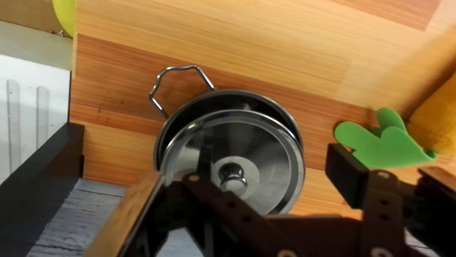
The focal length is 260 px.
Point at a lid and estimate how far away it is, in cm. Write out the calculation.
Position in the image: (235, 145)
Edge pixels: (174, 136), (303, 177)
Apparent size = sqrt((303 - 174)**2 + (177 - 136)**2) = 135 px
Real size ~ 8.7 cm
Depth = focal length * real size / apparent size = 260 * 8.7 / 135 = 16.8 cm
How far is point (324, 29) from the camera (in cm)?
16.9
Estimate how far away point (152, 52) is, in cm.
16.7
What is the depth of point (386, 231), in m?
0.079
